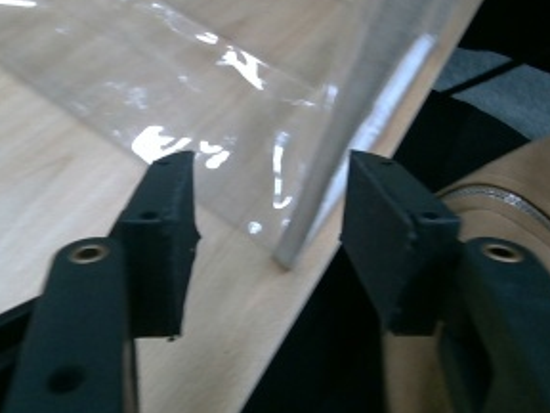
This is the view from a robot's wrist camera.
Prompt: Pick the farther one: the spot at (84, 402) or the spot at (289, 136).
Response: spot at (289, 136)

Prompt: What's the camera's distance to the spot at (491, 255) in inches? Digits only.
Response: 3.1

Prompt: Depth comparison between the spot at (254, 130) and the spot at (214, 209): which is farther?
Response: spot at (254, 130)

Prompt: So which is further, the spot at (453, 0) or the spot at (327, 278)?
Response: spot at (453, 0)

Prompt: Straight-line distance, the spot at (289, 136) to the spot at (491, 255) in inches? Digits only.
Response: 6.0

